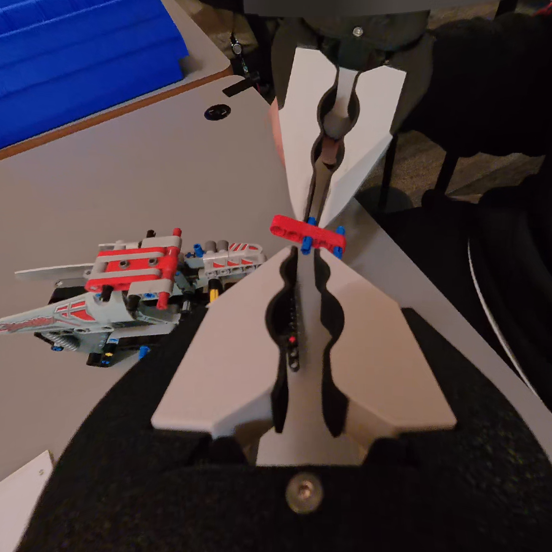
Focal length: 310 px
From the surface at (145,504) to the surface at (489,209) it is 35.7 cm.
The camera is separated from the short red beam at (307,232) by 15.1 cm.
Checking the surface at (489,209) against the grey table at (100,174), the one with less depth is the surface at (489,209).
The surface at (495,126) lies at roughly 28.7 cm from the camera.
